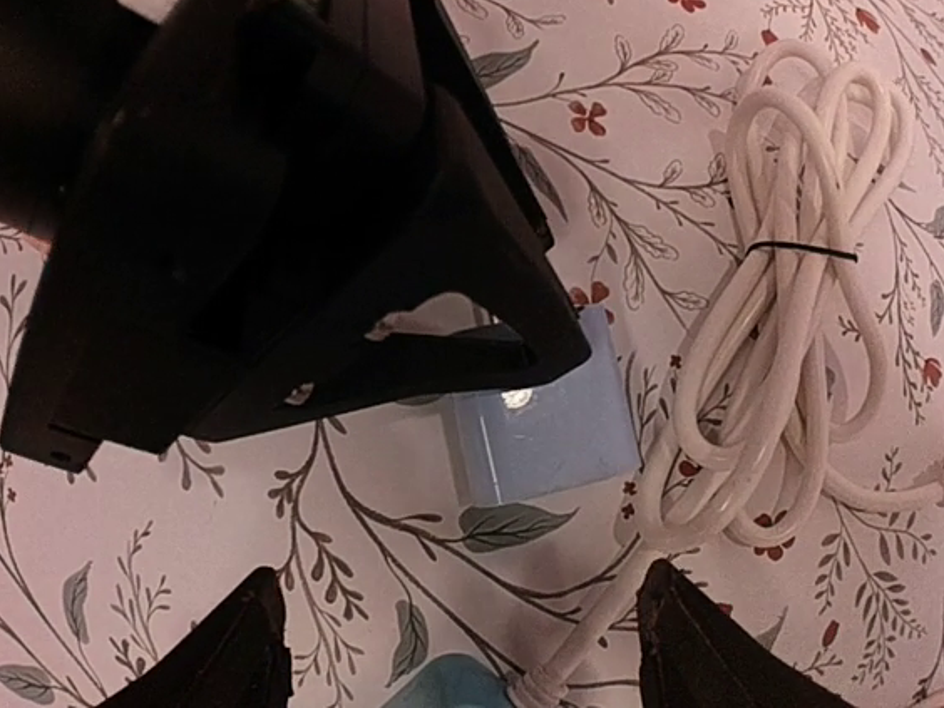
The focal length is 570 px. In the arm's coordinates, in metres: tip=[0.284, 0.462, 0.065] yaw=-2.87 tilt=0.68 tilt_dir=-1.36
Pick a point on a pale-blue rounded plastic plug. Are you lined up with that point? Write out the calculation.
Pale-blue rounded plastic plug: at (454, 682)
Where the gripper would land if lowered straight down: (451, 546)
Error right in the image ≈ -0.001 m
Error up in the image ≈ -0.037 m
Image right, in the arm's axes = (cos(yaw), sin(yaw)) = (cos(-2.87), sin(-2.87)) = (-0.963, -0.268)
Image up, in the arm's axes = (-sin(yaw), cos(yaw)) = (0.268, -0.963)
Move = error right × image right + error up × image up = -0.001 × (-0.963, -0.268) + (-0.037) × (0.268, -0.963) = (-0.009, 0.036) m
New position = tip + move = (0.284, 0.462) + (-0.009, 0.036) = (0.275, 0.498) m
Distance to move = √((-0.009)² + 0.036²) = 0.037 m
Lined up (within 0.02 m)? 0.037 ≥ 0.02, so no
